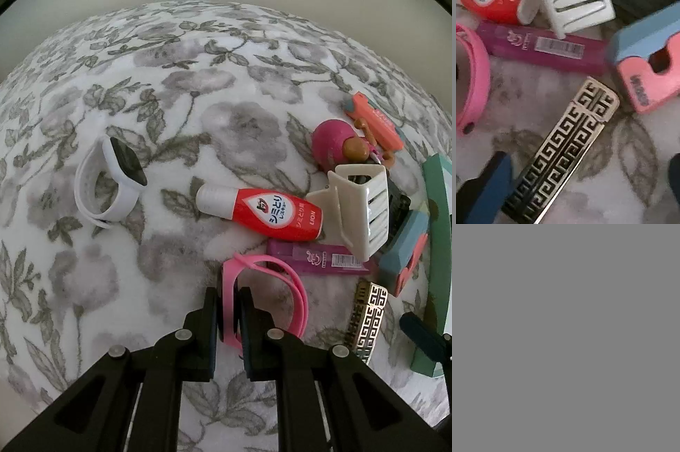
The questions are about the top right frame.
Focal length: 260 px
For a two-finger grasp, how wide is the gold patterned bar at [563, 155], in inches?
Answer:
0.8 in
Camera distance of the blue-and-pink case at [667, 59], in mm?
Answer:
117 mm
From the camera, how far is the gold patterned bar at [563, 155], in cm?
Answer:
11.3 cm
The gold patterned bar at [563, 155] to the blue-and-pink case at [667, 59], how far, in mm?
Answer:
65 mm
